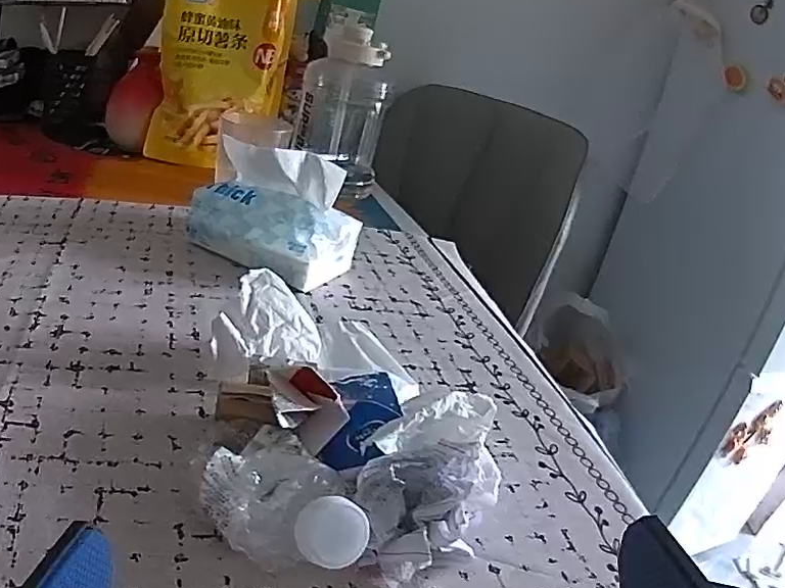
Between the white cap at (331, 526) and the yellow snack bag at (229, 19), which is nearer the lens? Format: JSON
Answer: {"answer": "white cap"}
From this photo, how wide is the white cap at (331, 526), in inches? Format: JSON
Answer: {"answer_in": 1.3}
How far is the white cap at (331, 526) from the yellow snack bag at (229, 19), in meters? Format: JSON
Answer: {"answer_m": 0.722}
